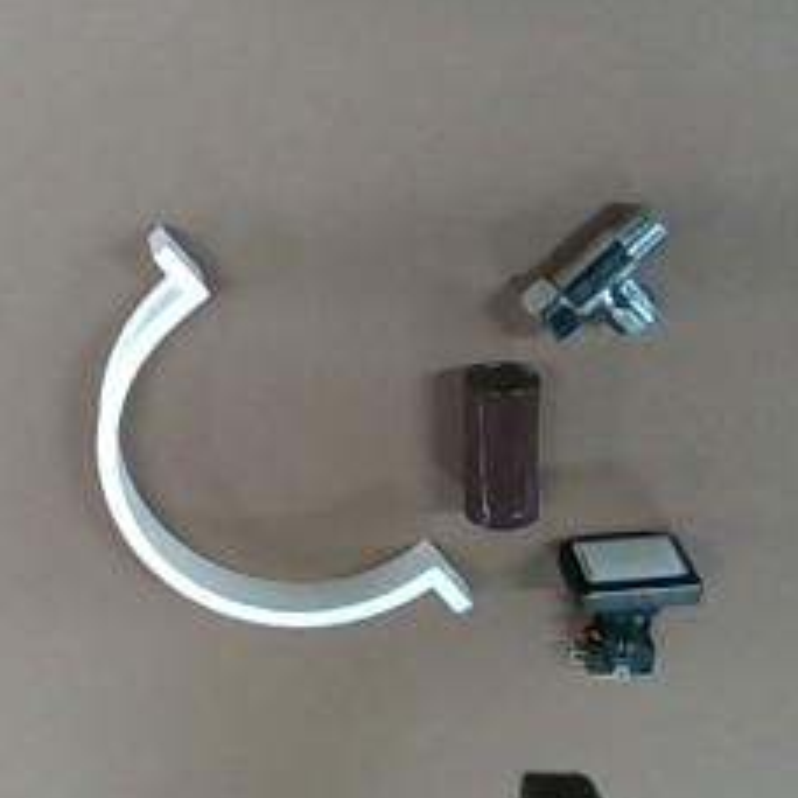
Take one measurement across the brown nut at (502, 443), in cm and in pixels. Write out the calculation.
Actual size ≈ 6.7 cm
Endpoints: (502, 365), (502, 530)
Size in pixels = 530 - 365 = 165 px
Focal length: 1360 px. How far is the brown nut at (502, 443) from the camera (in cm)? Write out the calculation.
Depth = focal length * actual size / size in pixels = 1360 * 6.7 / 165 = 55.2 cm
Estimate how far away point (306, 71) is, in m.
0.499
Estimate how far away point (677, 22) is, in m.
0.498
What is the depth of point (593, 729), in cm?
60.5
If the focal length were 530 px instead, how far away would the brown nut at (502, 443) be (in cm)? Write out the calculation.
Depth = focal length * actual size / size in pixels = 530 * 6.7 / 165 = 21.5 cm
